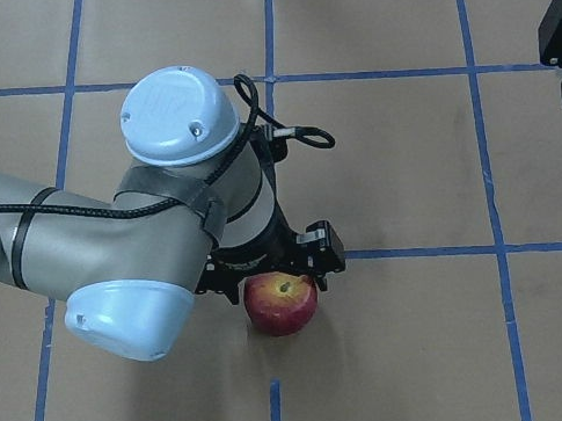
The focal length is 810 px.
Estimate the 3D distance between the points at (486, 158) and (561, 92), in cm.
38.1
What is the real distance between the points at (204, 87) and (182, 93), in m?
0.015
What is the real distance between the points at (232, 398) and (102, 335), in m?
0.319
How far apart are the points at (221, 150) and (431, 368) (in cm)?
38.7
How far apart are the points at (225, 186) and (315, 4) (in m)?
0.556
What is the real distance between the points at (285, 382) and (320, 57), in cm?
41.2
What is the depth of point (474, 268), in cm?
86.5
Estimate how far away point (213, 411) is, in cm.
81.5
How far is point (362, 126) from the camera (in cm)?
94.7
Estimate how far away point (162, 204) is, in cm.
53.3
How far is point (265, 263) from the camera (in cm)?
69.4
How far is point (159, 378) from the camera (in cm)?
83.4
